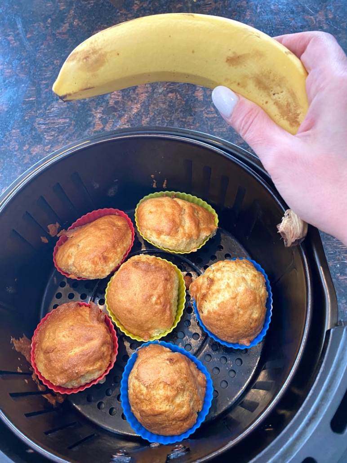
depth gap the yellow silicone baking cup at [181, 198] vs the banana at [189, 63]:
106mm
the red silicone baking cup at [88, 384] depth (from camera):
285mm
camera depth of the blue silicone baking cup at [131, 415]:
277mm
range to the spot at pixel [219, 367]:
300mm
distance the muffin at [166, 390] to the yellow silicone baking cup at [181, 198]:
162mm
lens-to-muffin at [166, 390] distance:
258mm
